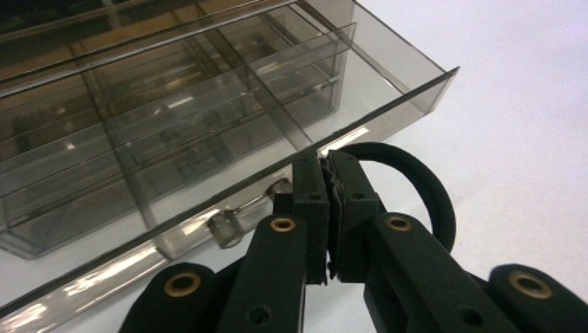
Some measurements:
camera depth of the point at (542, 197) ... 21.2 centimeters
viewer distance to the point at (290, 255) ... 6.2 centimeters
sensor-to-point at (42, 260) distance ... 18.5 centimeters
